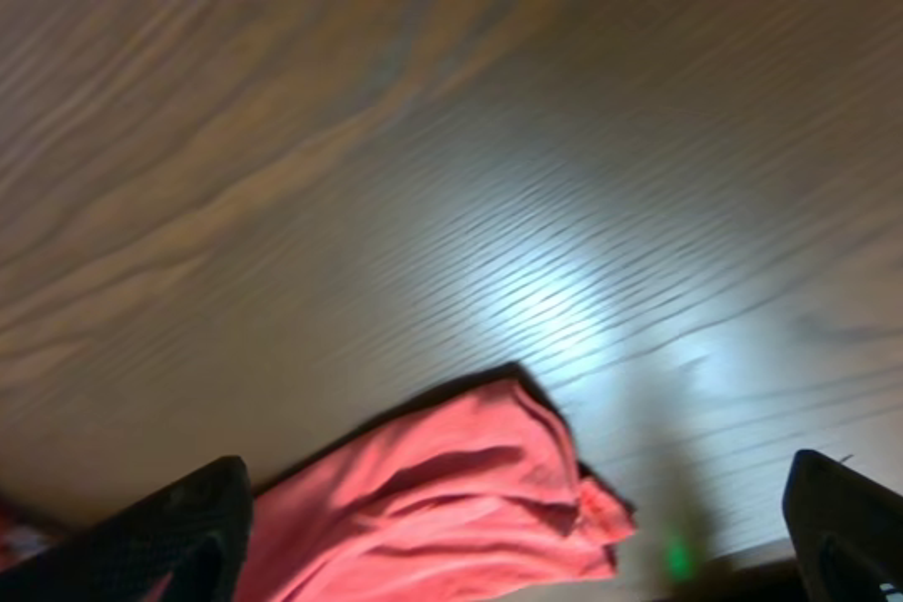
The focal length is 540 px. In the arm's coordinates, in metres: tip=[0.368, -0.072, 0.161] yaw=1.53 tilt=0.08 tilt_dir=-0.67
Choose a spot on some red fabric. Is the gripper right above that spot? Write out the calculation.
Red fabric: pixel (445, 510)
Where the gripper would land: (532, 196)
Gap right in the image ≈ -0.052 m
Gap up in the image ≈ -0.205 m
Image right, in the arm's axes = (cos(yaw), sin(yaw)) = (cos(1.53), sin(1.53)) = (0.041, 0.999)
Image up, in the arm's axes = (-sin(yaw), cos(yaw)) = (-0.999, 0.041)
Move = gap right × image right + gap up × image up = -0.052 × (0.041, 0.999) + (-0.205) × (-0.999, 0.041) = (0.203, -0.060) m
New position = tip + move = (0.368, -0.072) + (0.203, -0.060) = (0.571, -0.132) m
Distance to move = √(0.203² + (-0.060)²) = 0.212 m
Lined up (within 0.02 m)? 0.212 ≥ 0.02, so no
